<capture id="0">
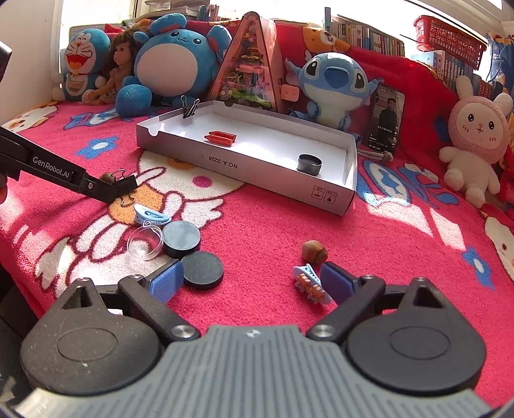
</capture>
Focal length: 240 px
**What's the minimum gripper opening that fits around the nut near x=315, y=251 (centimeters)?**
2.2 centimeters.

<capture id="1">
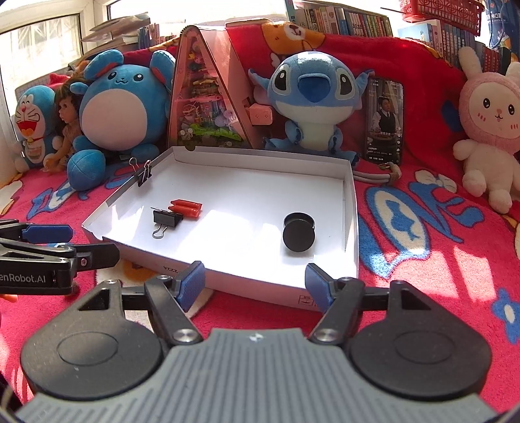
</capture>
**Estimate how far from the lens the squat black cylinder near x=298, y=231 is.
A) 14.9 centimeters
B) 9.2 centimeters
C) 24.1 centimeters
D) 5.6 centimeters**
C

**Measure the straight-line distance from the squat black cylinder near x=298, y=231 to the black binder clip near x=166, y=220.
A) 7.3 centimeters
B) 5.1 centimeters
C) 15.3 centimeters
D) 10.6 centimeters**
C

